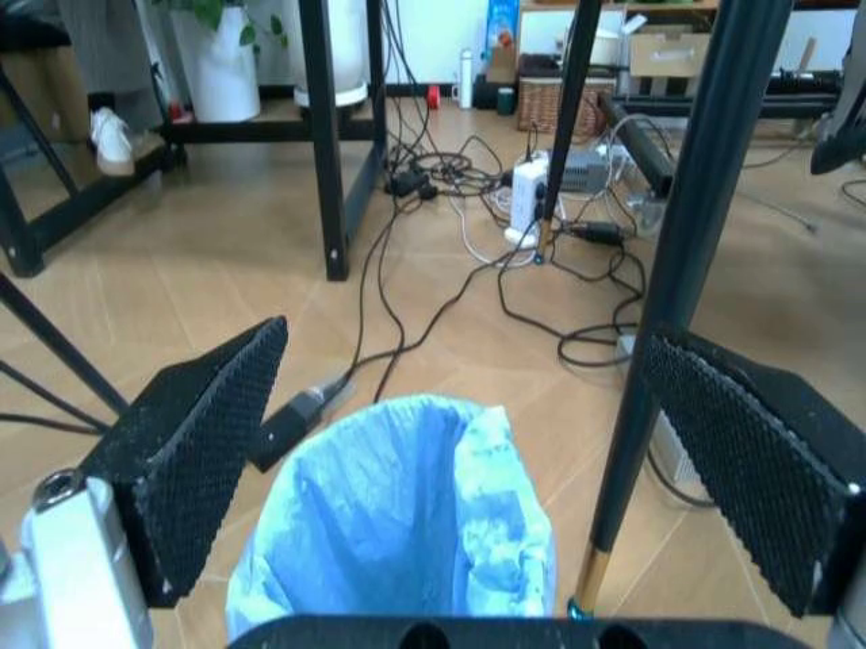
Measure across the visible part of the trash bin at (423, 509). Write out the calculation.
True span: about 22.2 cm
Endpoints: (257, 523), (537, 501)
Span in the image = sqrt((537 - 257)^2 + (523 - 501)^2) = 281 px
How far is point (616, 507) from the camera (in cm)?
47.5
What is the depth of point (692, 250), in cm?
37.1
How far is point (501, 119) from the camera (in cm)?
220.9
